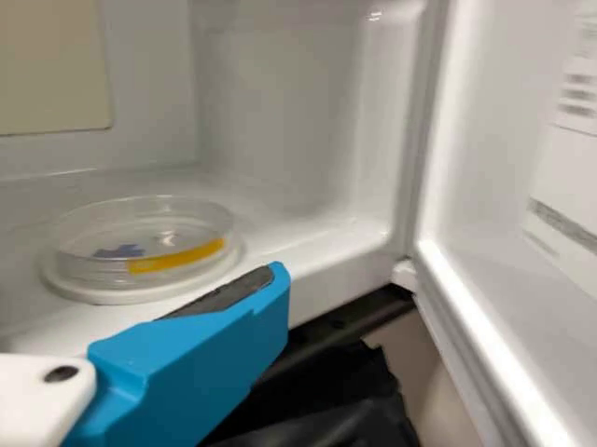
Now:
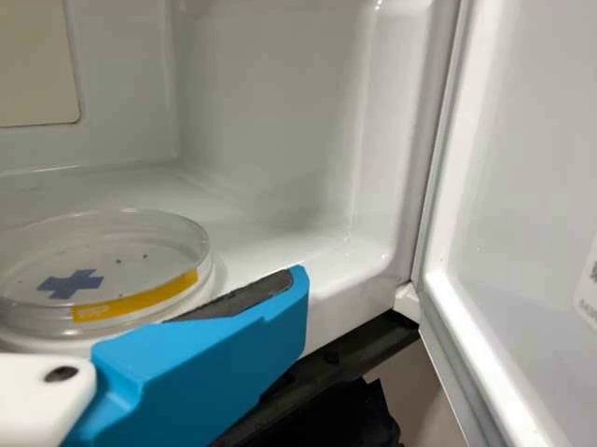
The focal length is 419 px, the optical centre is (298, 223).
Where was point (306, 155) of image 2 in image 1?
[314, 149]
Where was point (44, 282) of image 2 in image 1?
[96, 253]
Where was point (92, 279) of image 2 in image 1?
[135, 251]
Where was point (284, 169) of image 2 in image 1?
[295, 164]
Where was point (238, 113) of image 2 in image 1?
[253, 116]
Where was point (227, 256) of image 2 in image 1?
[247, 234]
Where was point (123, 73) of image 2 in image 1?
[150, 83]
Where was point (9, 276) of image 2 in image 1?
[67, 246]
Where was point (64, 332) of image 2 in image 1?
[117, 283]
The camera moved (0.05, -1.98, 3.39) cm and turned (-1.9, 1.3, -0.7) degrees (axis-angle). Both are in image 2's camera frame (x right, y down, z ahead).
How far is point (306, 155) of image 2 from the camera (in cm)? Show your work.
Match in image 1: (314, 149)
Lens distortion: small
Corrected for the turn = (314, 149) rotated by (1.9, -1.3, 0.7) degrees = (306, 135)
Parallax in y = 135 - 155 = -20 px
Pixels from centre = 135 - 223 = -88 px
Depth = (focal length · move down - pixels from centre · move ahead) / parallax = (419 · (-1.98) - (-88) · 3.39) / (-20) = (-829.62 - (-298.32)) / (-20) = -531.3 / (-20) = 26.6 cm
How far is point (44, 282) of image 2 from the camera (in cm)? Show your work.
Match in image 1: (96, 253)
Lens distortion: small
Corrected for the turn = (96, 253) rotated by (1.9, -1.3, 0.7) degrees = (84, 237)
Parallax in y = 237 - 282 = -45 px
Pixels from centre = 237 - 223 = 14 px
Depth = (focal length · move down - pixels from centre · move ahead) / parallax = (419 · (-1.98) - 14 · 3.39) / (-45) = (-829.62 - 47.46) / (-45) = -877.08 / (-45) = 19.5 cm
